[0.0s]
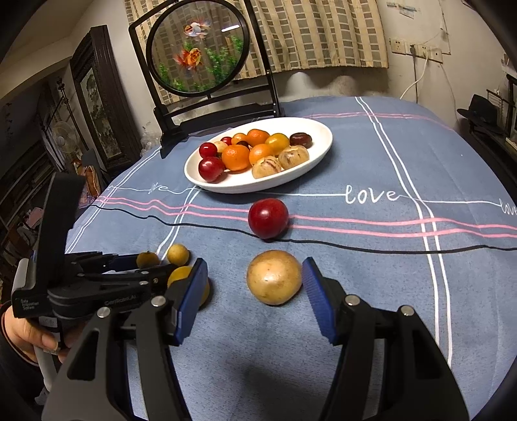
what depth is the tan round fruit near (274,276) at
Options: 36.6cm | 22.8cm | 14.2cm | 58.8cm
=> 14.2cm
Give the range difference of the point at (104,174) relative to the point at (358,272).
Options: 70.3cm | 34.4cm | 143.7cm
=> 143.7cm
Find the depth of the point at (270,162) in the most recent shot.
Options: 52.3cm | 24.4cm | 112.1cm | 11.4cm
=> 24.4cm
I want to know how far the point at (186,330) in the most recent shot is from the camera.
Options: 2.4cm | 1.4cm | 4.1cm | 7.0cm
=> 7.0cm
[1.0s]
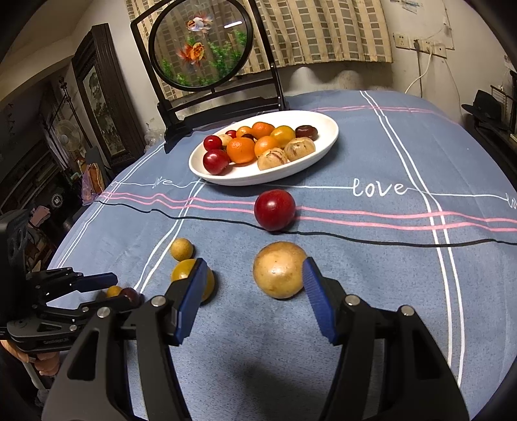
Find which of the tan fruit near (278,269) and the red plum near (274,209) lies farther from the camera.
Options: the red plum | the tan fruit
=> the red plum
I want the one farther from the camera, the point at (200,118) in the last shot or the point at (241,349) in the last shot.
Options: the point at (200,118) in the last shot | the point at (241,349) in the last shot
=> the point at (200,118) in the last shot
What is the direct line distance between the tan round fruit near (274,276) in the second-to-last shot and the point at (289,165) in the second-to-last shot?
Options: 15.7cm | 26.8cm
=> 15.7cm
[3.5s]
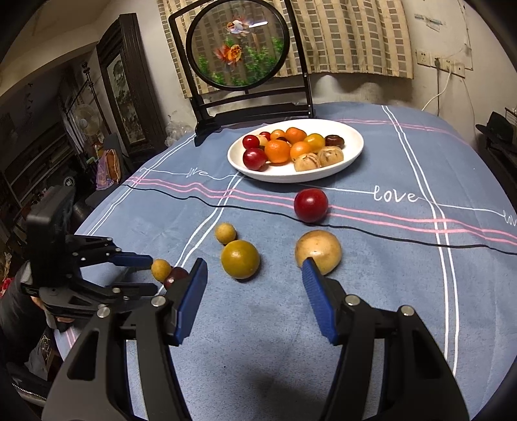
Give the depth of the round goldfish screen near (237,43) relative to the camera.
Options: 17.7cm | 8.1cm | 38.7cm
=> 38.7cm
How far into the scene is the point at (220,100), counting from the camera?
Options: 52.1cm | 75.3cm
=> 52.1cm
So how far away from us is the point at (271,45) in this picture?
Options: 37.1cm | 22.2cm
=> 37.1cm
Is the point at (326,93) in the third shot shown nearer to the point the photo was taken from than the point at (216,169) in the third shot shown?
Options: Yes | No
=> No
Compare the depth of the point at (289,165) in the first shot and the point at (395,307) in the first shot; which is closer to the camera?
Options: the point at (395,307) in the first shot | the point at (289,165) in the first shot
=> the point at (395,307) in the first shot
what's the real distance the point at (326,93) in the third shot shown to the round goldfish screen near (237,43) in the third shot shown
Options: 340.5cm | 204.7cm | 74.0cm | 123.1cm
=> 74.0cm
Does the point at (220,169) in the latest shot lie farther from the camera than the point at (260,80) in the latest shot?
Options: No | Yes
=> No
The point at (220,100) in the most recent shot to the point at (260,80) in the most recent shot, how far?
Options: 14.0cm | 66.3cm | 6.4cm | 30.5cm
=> 14.0cm
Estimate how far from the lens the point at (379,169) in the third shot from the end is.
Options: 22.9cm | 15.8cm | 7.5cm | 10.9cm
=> 22.9cm
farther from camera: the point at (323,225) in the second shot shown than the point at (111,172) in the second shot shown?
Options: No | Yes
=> No
